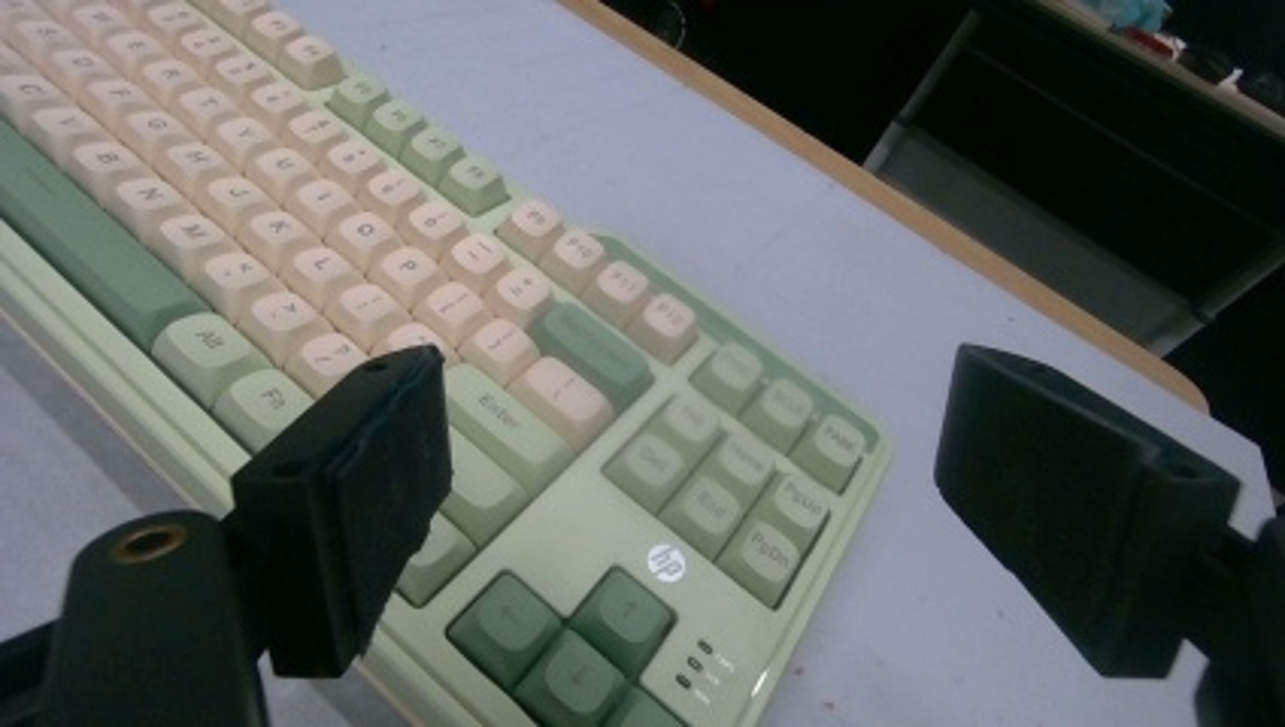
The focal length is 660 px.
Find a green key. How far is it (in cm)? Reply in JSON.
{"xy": [574, 340], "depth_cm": 19.5}
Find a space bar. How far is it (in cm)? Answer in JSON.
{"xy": [59, 219], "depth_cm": 16.9}
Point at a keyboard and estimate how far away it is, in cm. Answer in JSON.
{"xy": [262, 231], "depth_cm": 18.7}
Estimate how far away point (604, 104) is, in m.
0.383
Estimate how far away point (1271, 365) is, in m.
1.319
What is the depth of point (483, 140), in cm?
31.4
